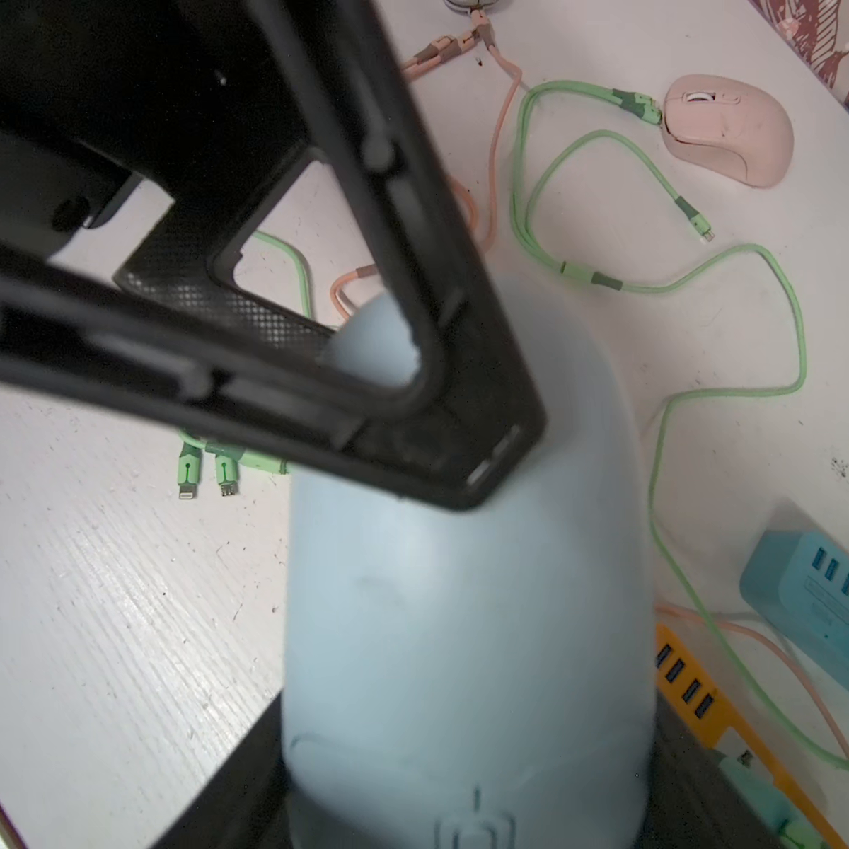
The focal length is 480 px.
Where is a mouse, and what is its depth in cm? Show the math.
Position in the image: (725, 125)
Opposite edges: (664, 102), (792, 151)
Span in pixels = sqrt((792 - 664)^2 + (151 - 102)^2) = 137 px
True span: about 10.2 cm
Depth = focal length * true span / span in pixels = 480 * 10.2 / 137 = 35.7 cm
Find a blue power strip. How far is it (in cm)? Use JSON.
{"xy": [815, 593], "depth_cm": 27.3}
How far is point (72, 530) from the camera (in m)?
0.241
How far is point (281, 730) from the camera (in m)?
0.080
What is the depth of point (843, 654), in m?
0.267
